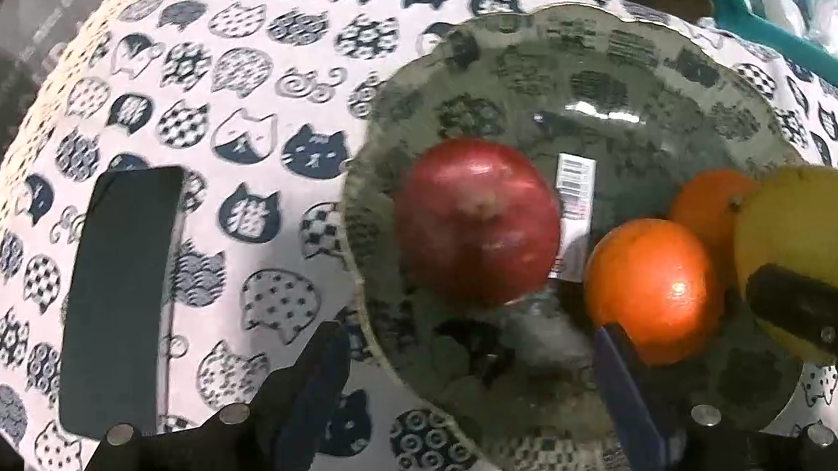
Q: Were the dark phone swapped with the dark red apple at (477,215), would the dark phone move toward the right side of the frame?
A: Yes
Q: Were the wrist camera rolled upside down about its lens axis, would the dark red apple show up to the left or right of the dark phone?
A: Left
